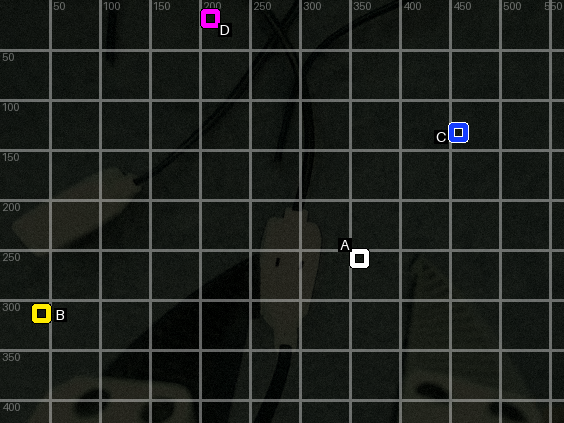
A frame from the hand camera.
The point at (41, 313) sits 22.3 cm from the camera.
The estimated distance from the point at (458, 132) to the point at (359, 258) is 8.1 cm.
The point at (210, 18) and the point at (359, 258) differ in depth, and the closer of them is the point at (210, 18).
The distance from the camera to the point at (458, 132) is 19.9 cm.
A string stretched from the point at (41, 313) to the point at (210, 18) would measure 18.1 cm.
